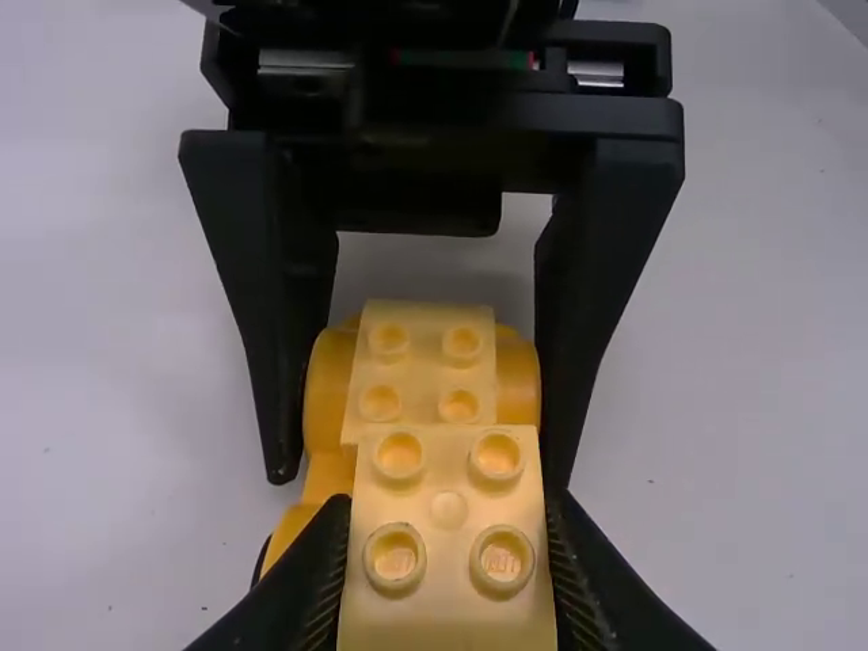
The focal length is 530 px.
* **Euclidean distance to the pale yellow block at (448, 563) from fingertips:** 11 millimeters.
